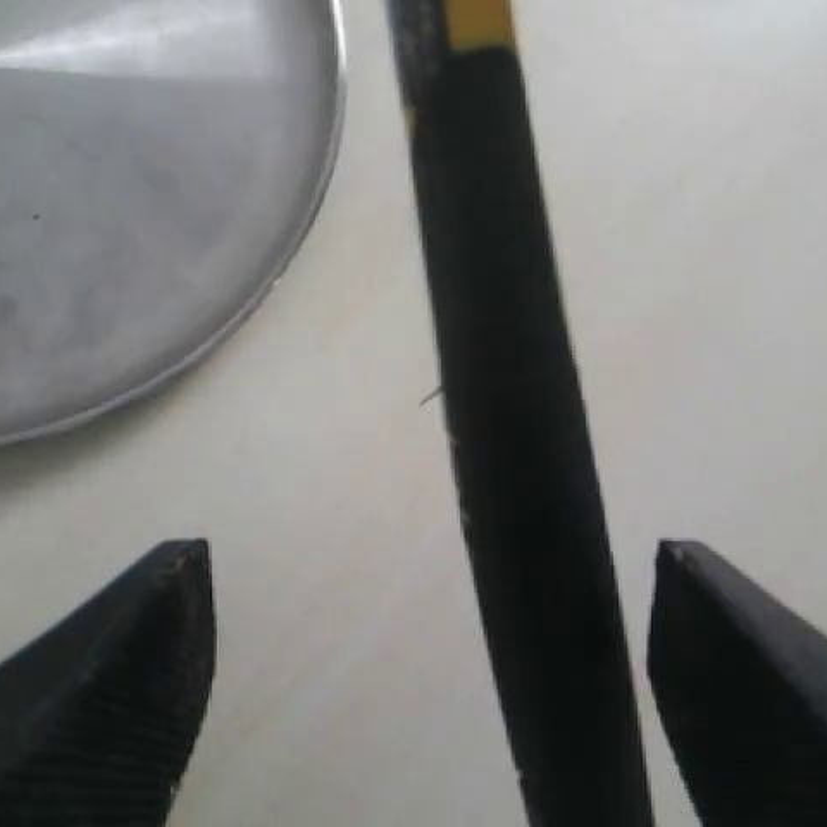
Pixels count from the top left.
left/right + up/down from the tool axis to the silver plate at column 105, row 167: left 11.4 centimeters and up 3.5 centimeters
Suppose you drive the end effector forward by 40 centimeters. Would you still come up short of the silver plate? no
